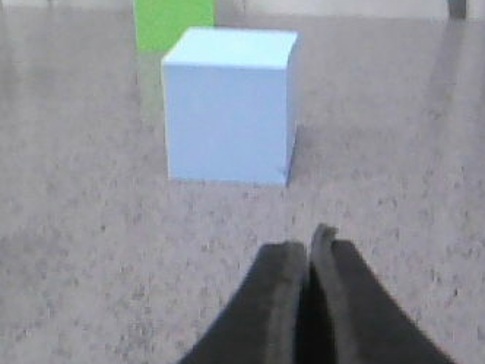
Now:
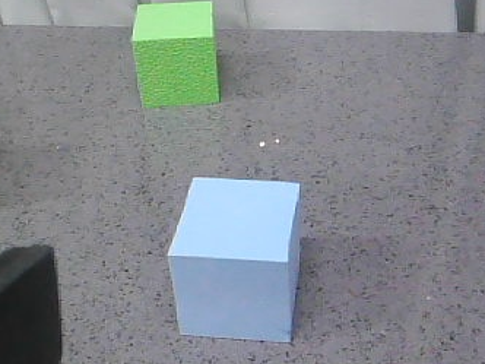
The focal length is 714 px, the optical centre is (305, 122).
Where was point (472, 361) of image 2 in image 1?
[479, 200]
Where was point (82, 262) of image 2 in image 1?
[68, 135]
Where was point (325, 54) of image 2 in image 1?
[320, 27]
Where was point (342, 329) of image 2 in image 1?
[340, 179]
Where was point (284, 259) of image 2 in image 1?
[282, 69]
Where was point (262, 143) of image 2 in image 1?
hidden
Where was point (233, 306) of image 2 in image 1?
[226, 134]
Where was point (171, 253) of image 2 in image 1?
[166, 64]
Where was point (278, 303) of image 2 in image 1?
[274, 128]
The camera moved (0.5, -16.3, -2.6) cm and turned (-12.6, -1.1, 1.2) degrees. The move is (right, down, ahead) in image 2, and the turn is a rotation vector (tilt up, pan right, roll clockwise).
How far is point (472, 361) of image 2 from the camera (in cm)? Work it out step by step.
Same point in image 1: (479, 200)
Lens distortion: small
Corrected for the turn = (479, 200) rotated by (12.6, 1.1, -1.2) degrees = (494, 39)
Disparity in y = 39 − 361 = -322 px
Pixels from centre = 39 − 122 = -83 px
Depth = (focal length × move down − pixels from centre × move ahead) / disparity = (714 × (-16.3) − (-83) × (-2.6)) / (-322) = (-11638.2 − 215.8) / (-322) = -11854 / (-322) = 36.8 cm
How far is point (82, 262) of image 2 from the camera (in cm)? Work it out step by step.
Same point in image 1: (68, 135)
Lens distortion: small
Corrected for the turn = (68, 135) rotated by (12.6, 1.1, -1.2) degrees = (77, -19)
Disparity in y = -19 − 262 = -281 px
Pixels from centre = -19 − 122 = -141 px
Depth = (focal length × move down − pixels from centre × move ahead) / disparity = (714 × (-16.3) − (-141) × (-2.6)) / (-281) = (-11638.2 − 366.6) / (-281) = -12004.8 / (-281) = 42.7 cm
